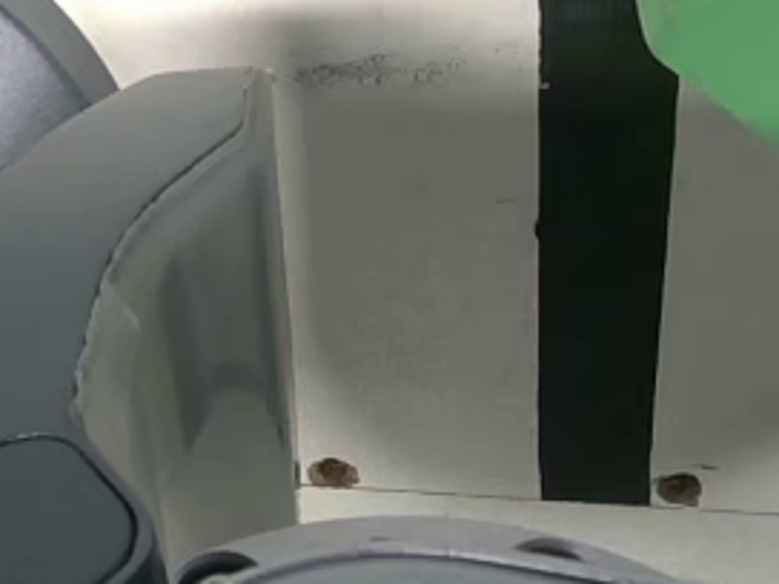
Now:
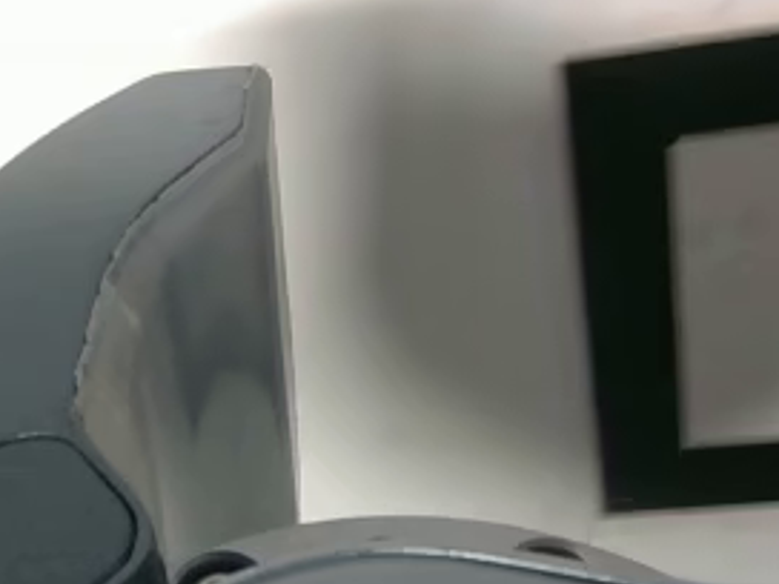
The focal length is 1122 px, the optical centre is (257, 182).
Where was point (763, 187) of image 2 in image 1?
out of view
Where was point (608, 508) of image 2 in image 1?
out of view
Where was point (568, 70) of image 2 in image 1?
out of view
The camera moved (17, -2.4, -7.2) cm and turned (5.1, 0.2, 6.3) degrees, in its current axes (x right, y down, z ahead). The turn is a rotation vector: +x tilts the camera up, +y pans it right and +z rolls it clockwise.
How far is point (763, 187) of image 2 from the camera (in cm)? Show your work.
Same point in image 1: out of view, so can't triangulate
Estimated depth ≈ 19.8 cm
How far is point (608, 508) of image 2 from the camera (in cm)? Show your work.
Same point in image 1: out of view, so can't triangulate
Estimated depth ≈ 23.8 cm
